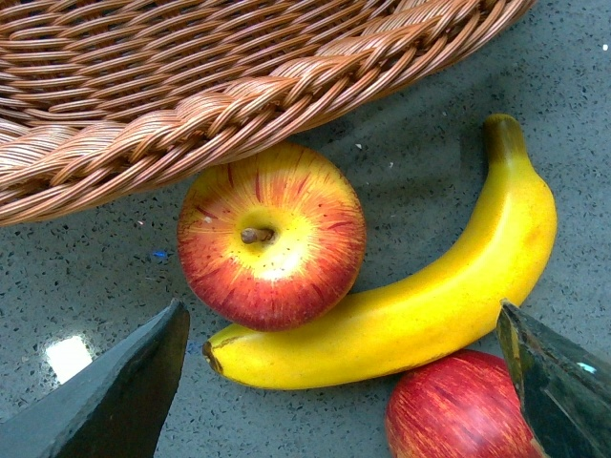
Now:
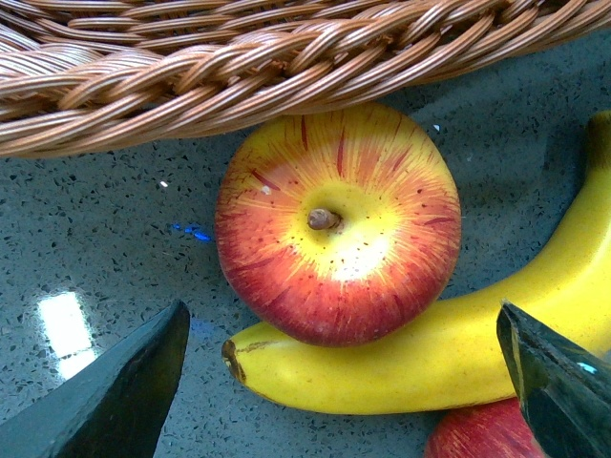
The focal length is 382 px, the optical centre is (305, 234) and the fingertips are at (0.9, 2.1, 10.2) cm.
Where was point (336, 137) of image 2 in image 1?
[252, 174]
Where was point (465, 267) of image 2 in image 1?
[401, 257]
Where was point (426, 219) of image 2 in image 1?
[328, 225]
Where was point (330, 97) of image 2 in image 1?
[238, 151]
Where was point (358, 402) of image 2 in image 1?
[314, 375]
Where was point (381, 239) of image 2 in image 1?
[298, 244]
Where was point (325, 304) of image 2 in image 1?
[262, 298]
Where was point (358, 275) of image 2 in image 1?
[284, 273]
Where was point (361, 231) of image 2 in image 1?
[285, 240]
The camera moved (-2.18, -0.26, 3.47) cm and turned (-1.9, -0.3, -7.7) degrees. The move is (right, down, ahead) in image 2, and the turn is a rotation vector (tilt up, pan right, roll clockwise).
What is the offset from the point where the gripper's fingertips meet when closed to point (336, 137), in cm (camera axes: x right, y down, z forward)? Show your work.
Match in image 1: (252, 174)
Lens distortion: small
Without the rotation = (252, 174) rotated by (1.9, 0.3, 7.7) degrees = (263, 155)
Shift in x = 263 − 336 = -73 px
Pixels from centre = 263 − 305 = -42 px
Depth = (focal length × move right − pixels from centre × move ahead) ÷ shift = (382 × (-2.18) − (-42) × 3.47) ÷ (-73) = (-832.76 − (-145.74)) ÷ (-73) = -687.02 ÷ (-73) = 9.4 cm
Right of the camera = (x − centre x) × depth ÷ focal length = (336 − 305) × 9.4 ÷ 382 = 0.8 cm
Down from the camera = (y − centre y) × depth ÷ focal length = (137 − 234) × 9.4 ÷ 382 = -2.4 cm
Offset = (right, down, depth) − fingertips = (0.8, -2.4, 9.4) − (0.9, 2.1, 10.2) = (-0.1, -4.5, -0.8) cm
Between the fingers? no
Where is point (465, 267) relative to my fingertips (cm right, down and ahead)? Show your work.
Match in image 1: (401, 257)
Lens distortion: small
Without the rotation = (401, 257) rotated by (1.9, 0.3, 7.7) degrees = (400, 257)
Shift in x = 400 − 465 = -65 px
Pixels from centre = 400 − 305 = 95 px
Depth = (focal length × move right − pixels from centre × move ahead) ÷ shift = (382 × (-2.18) − 95 × 3.47) ÷ (-65) = (-832.76 − 329.65) ÷ (-65) = -1162.41 ÷ (-65) = 17.9 cm
Right of the camera = (x − centre x) × depth ÷ focal length = (465 − 305) × 17.9 ÷ 382 = 7.5 cm
Down from the camera = (y − centre y) × depth ÷ focal length = (267 − 234) × 17.9 ÷ 382 = 1.5 cm
Offset = (right, down, depth) − fingertips = (7.5, 1.5, 17.9) − (0.9, 2.1, 10.2) = (6.6, -0.6, 7.7) cm
Between the fingers? no
